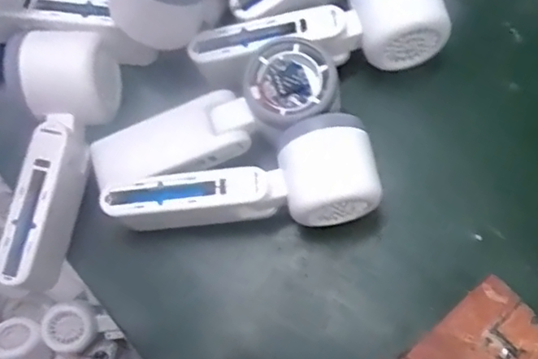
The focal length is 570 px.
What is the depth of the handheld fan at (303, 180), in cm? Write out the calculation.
Edge pixels: (110, 217), (367, 132)
True size: about 16.9 cm
Size in the image = sqrt((367 - 110)^2 + (217 - 132)^2) = 271 px
Depth = focal length * true size / size in the image = 570 * 16.9 / 271 = 35.5 cm
